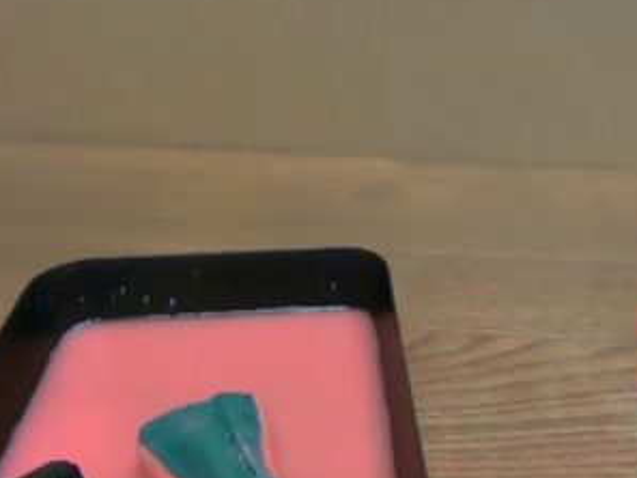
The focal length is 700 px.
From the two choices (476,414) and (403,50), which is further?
(403,50)

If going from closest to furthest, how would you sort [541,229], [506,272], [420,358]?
[420,358]
[506,272]
[541,229]

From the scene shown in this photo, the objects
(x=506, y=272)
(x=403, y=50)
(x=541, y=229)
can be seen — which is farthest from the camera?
(x=403, y=50)

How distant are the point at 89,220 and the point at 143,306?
0.15 m

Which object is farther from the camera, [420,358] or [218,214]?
[218,214]

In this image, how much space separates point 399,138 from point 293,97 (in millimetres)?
99

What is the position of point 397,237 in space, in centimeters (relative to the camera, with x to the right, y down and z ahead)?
(5.7, -0.1, 49.6)

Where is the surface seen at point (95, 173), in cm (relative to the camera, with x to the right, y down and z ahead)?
(-18.1, -5.4, 61.7)

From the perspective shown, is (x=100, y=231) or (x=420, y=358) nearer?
(x=420, y=358)

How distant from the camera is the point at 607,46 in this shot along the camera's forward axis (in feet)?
1.80

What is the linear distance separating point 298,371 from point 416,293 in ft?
0.33

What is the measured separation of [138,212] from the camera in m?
0.55

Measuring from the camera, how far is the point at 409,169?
603 millimetres

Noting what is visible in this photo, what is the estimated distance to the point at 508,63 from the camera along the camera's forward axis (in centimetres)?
57.2

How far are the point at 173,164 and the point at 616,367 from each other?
41.0 cm

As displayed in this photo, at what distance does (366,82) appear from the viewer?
0.61 m

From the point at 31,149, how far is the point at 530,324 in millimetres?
483

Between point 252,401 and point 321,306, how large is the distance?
0.362 feet

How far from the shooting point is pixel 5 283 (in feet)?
1.54

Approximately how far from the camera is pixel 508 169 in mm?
595

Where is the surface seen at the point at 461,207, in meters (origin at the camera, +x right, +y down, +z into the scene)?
(0.111, -0.024, 0.532)

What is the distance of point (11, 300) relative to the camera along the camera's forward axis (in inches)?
17.80

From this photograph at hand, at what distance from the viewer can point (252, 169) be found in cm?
61.5
